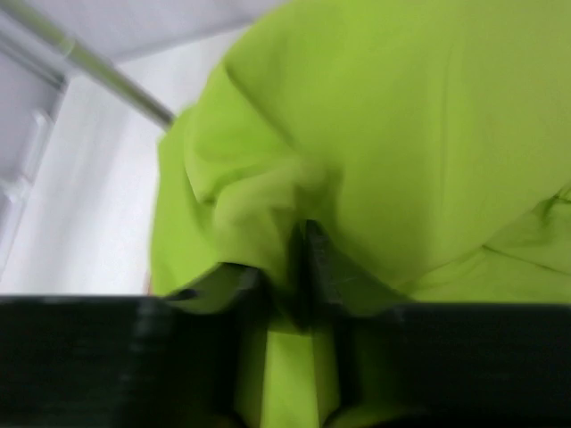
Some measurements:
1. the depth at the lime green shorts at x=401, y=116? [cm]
19.0
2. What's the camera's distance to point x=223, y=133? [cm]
18.5
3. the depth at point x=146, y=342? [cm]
4.0
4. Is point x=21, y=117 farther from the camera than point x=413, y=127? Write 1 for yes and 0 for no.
1
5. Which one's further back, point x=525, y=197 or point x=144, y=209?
point x=144, y=209
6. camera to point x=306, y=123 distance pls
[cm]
19.7
